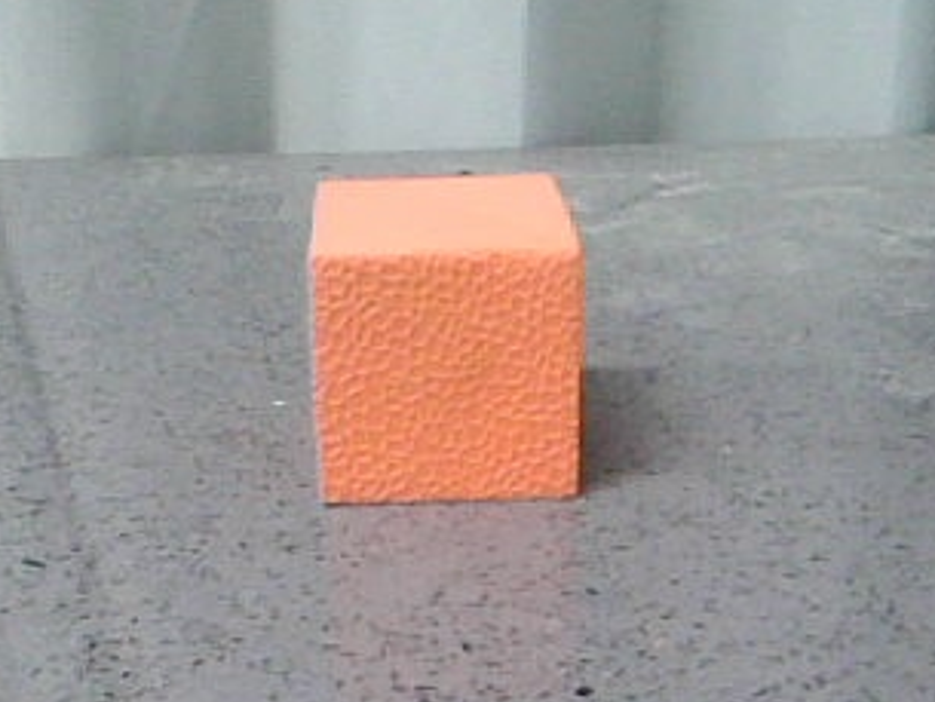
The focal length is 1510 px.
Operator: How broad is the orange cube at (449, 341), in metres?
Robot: 0.059
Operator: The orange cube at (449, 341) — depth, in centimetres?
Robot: 33.0
